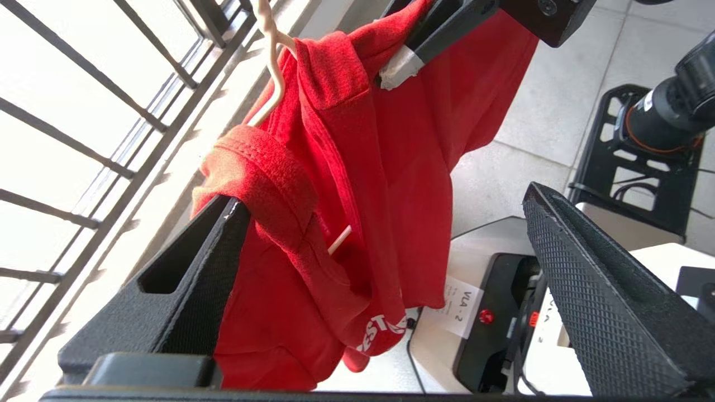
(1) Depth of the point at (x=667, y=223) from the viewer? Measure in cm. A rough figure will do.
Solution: ~50cm
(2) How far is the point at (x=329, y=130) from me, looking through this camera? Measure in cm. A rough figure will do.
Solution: ~17cm
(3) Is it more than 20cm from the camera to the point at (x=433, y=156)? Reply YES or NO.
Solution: YES
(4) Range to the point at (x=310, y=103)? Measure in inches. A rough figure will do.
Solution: ~7in
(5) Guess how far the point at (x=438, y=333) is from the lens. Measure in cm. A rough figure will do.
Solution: ~68cm
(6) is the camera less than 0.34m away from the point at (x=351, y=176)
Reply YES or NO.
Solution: YES
